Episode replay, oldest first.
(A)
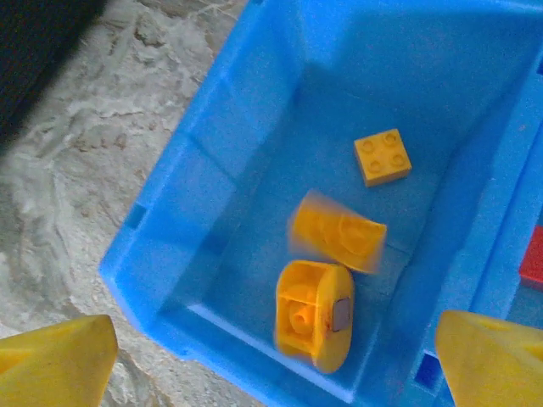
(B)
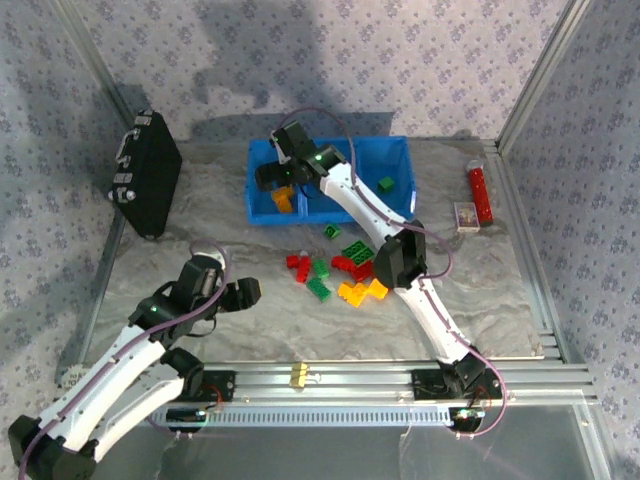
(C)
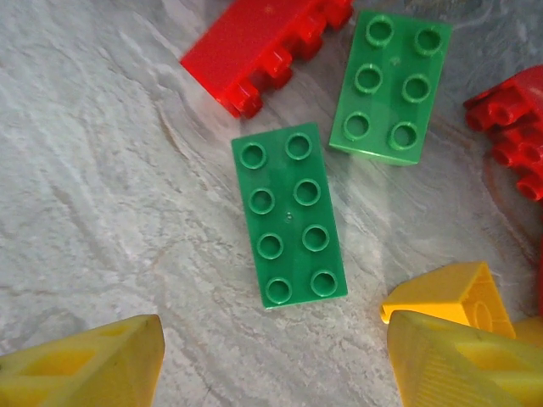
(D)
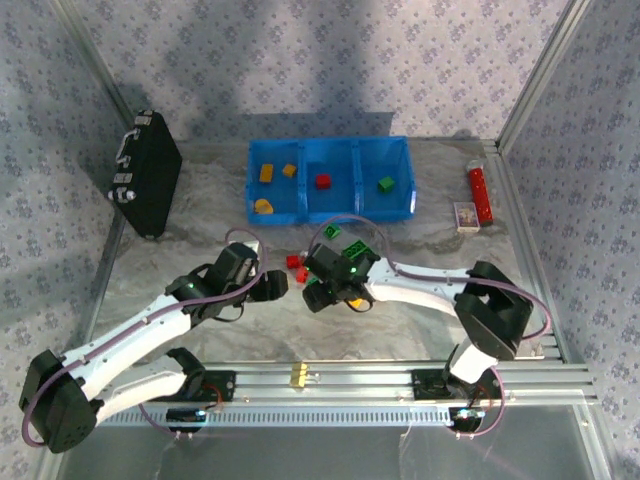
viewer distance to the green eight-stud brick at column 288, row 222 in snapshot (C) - 11.8 centimeters
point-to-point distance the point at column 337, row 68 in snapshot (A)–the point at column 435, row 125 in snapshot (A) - 8.5 centimeters
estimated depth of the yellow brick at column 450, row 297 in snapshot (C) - 10.9 centimeters
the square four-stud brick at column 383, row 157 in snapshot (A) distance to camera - 23.5 centimeters
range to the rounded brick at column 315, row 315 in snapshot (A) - 18.1 centimeters
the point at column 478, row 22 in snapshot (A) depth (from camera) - 15.9 centimeters
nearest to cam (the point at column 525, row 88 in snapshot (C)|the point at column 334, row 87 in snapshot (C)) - the point at column 525, row 88 in snapshot (C)
